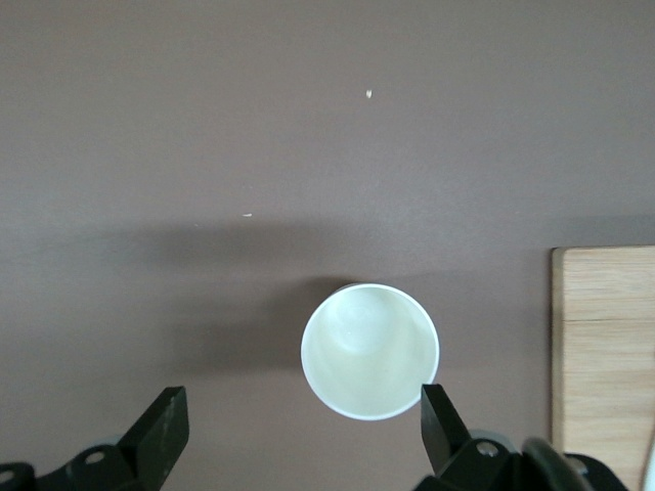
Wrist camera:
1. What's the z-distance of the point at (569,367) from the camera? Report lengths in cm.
28.4 centimeters
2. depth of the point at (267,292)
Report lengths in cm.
29.3 centimeters
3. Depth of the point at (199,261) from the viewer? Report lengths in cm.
29.2 centimeters
